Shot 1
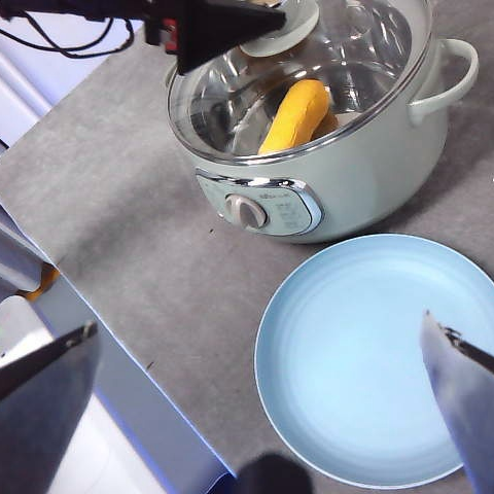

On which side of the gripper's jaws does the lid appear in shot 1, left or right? right
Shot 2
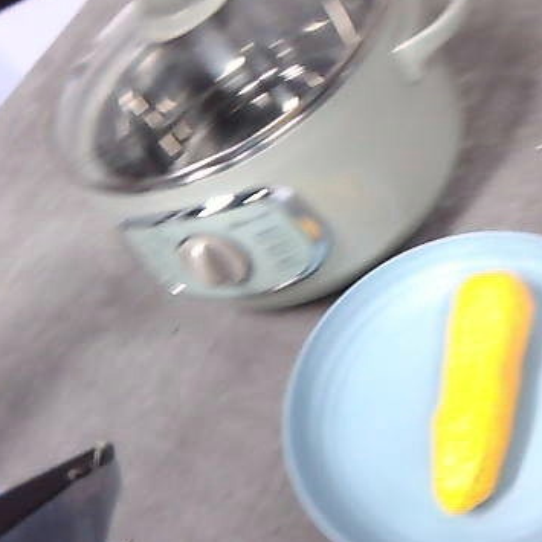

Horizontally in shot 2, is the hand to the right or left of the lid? right
